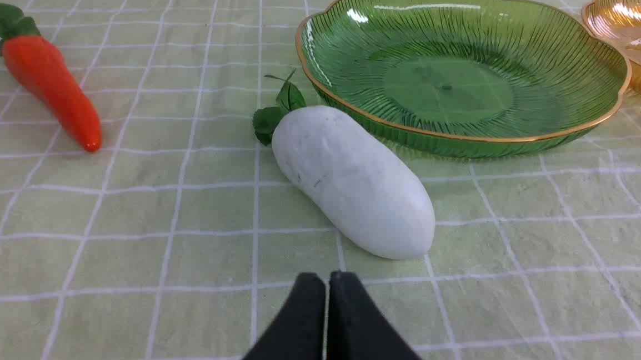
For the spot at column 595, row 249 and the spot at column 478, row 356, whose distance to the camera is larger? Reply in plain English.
It would be the spot at column 595, row 249.

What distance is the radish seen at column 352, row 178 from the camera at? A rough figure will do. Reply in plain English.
About 0.26 m.

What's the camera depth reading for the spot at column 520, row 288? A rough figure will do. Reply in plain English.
It's 0.26 m away.

